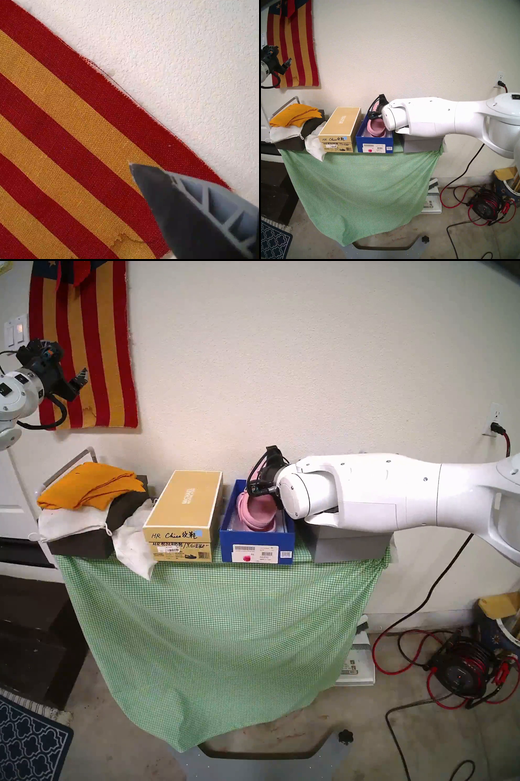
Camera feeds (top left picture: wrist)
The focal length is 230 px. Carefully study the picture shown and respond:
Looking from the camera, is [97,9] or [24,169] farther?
[24,169]

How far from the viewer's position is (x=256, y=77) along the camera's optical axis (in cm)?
32.2

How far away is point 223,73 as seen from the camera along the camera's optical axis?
318 mm

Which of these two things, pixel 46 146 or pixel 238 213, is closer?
pixel 238 213

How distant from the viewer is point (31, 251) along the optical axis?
33.7 cm

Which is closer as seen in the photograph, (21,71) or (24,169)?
(21,71)

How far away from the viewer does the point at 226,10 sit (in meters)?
0.30

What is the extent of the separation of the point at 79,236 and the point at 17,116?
207 mm

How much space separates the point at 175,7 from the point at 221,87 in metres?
0.12

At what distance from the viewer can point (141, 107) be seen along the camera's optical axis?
31.6 centimetres

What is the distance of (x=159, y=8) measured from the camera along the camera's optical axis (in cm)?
29.7

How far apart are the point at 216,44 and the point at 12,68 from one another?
280 mm

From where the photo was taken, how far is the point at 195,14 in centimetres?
30.1

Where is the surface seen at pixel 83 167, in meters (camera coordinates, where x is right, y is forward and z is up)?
(-0.062, 0.326, -0.056)

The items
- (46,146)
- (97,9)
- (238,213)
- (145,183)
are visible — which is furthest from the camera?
(46,146)

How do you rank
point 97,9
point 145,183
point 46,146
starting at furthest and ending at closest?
point 46,146, point 97,9, point 145,183

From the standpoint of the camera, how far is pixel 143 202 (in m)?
0.34

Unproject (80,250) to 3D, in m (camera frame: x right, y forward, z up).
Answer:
(-0.069, 0.349, -0.191)

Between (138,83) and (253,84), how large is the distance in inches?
6.03

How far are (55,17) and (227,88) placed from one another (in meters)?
0.25

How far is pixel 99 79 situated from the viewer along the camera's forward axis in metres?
0.30

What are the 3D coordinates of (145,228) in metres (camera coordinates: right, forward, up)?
(0.027, 0.347, -0.143)

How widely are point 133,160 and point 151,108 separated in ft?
0.25
